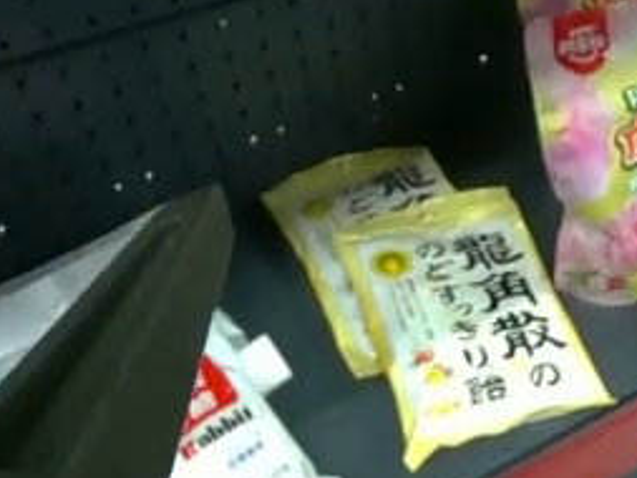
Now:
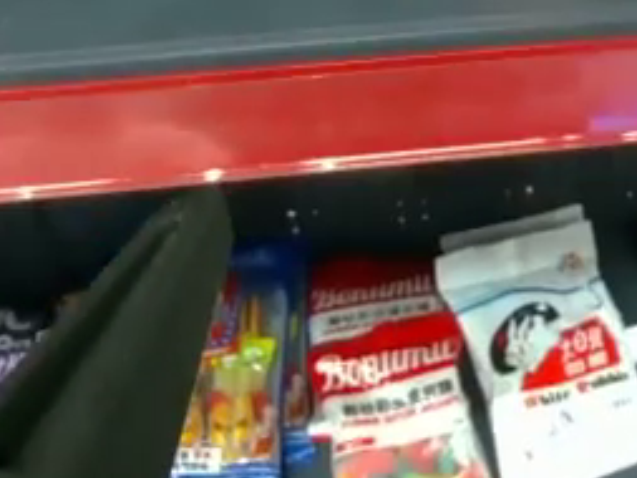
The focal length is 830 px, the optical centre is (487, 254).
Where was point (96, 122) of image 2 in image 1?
out of view
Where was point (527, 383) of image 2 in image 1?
hidden
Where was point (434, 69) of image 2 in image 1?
out of view
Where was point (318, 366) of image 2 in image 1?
out of view
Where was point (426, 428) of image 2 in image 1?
out of view
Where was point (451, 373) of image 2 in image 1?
out of view
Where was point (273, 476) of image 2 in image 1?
out of view
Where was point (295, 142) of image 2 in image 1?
out of view
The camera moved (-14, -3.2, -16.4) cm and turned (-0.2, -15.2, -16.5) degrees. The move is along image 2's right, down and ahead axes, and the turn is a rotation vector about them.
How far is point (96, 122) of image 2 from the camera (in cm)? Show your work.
Same point in image 1: out of view, so can't triangulate
Estimated depth ≈ 30.1 cm
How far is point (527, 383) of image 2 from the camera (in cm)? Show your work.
Same point in image 1: hidden, so can't triangulate
Estimated depth ≈ 65.1 cm
